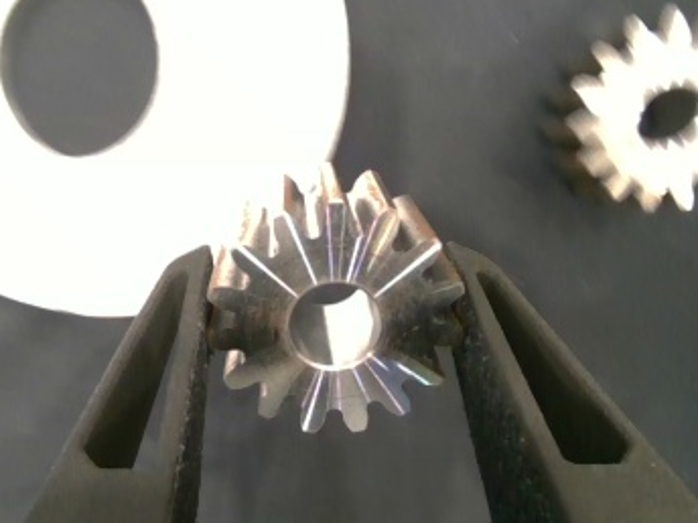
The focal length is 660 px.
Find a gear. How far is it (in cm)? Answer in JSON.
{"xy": [333, 282], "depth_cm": 10.5}
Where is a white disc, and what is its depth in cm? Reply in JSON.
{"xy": [55, 226], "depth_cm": 18.1}
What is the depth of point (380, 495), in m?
0.205
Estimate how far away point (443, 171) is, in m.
0.178
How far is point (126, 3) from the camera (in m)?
0.171
